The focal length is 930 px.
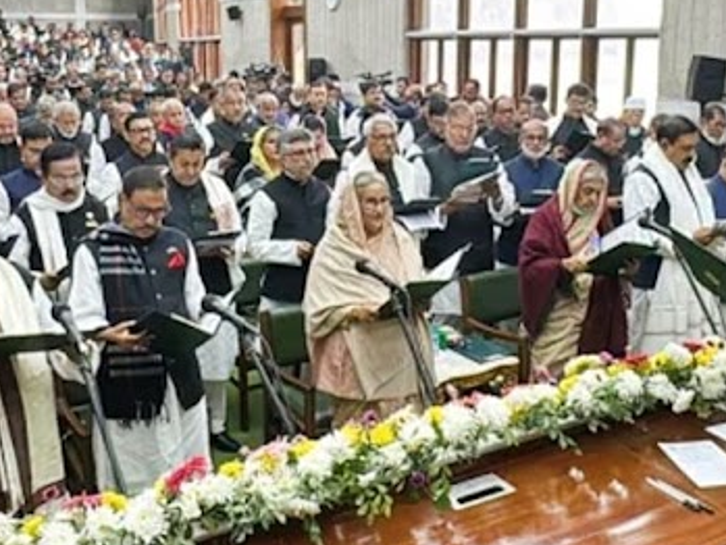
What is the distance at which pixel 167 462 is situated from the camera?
139 inches

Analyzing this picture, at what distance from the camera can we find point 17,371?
310cm

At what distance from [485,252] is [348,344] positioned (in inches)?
81.5

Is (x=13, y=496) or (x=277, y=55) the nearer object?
(x=13, y=496)

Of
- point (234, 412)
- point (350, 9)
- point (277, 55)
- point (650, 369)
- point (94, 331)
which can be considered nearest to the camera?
point (650, 369)

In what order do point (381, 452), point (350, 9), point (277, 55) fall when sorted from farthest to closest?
point (277, 55) > point (350, 9) > point (381, 452)

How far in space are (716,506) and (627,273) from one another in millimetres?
2329

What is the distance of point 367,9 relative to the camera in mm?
14128

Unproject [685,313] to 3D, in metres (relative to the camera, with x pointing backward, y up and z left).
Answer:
(-4.68, -0.21, -1.65)

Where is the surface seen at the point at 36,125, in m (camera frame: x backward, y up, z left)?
(-5.01, 0.77, 1.70)

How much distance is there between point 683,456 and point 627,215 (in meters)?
2.55

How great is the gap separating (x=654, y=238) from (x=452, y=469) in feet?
7.67

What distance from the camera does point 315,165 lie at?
16.4 feet

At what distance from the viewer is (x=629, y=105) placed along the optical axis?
8.46m

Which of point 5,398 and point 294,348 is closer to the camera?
point 5,398

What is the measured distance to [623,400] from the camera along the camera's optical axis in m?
2.53

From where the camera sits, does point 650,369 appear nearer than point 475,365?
Yes

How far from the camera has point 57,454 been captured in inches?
128

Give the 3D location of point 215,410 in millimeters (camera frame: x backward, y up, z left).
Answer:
(-4708, -686, 728)

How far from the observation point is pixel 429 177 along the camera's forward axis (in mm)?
6023

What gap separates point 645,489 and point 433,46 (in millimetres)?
11413

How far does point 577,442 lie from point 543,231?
6.68ft

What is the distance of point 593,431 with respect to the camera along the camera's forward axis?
253 centimetres
